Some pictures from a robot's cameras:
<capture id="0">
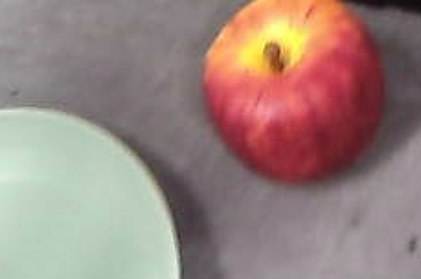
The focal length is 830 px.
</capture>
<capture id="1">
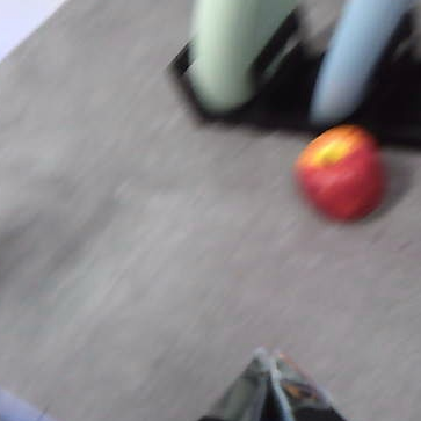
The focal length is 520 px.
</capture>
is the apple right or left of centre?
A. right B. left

A

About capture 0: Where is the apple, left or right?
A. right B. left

A

